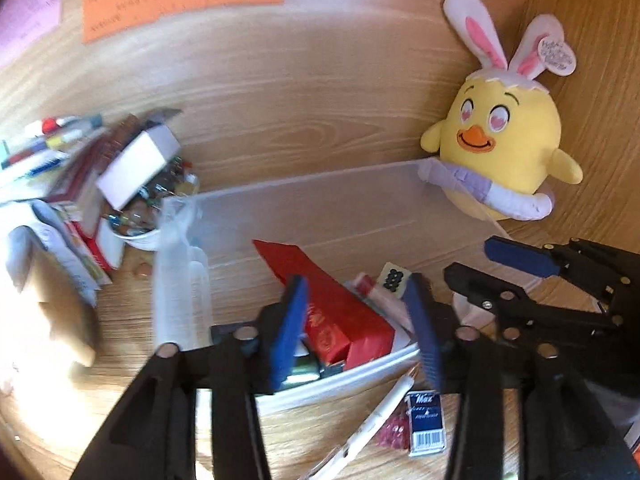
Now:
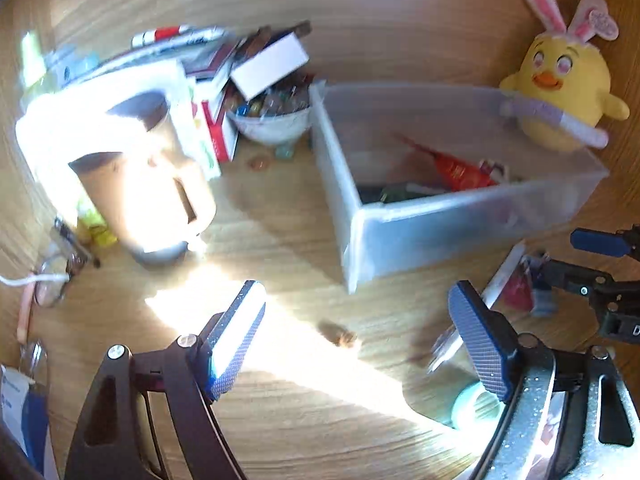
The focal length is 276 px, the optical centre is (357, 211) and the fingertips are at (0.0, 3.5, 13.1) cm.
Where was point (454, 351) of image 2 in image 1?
out of view
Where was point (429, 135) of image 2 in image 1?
[317, 231]
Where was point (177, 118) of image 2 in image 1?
[55, 246]
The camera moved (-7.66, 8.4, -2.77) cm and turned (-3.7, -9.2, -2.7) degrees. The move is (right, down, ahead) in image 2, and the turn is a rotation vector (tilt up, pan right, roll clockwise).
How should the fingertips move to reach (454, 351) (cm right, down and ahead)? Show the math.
Same point in image 1: out of view, so can't triangulate
Depth ≈ 14.7 cm
Right of the camera ≈ 6.0 cm
Down from the camera ≈ 8.7 cm
Offset = (right, down, depth) - fingertips = (6.0, 8.7, 14.7) - (0.0, 3.5, 13.1) = (6.0, 5.2, 1.6) cm
Between the fingers? no
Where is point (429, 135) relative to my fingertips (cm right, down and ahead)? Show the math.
Same point in image 1: (317, 231)
Lens distortion: small
With the camera's turn undone = (317, 231) rotated by (3.7, 9.2, 2.7) degrees = (361, 212)
Parallax in y = 212 - 135 = 77 px
Pixels from centre = 212 - 211 = 1 px
Depth = (focal length * move down - pixels from centre * move ahead) / parallax = (276 * 8.4 - 1 * (-2.77)) / 77 = (2318.4 - (-2.77)) / 77 = 2321.17 / 77 = 30.1 cm
Right of the camera ≈ 8.2 cm
Down from the camera ≈ -8.7 cm
Offset = (right, down, depth) - fingertips = (8.2, -8.7, 30.1) - (0.0, 3.5, 13.1) = (8.2, -12.2, 17.0) cm
Between the fingers? no
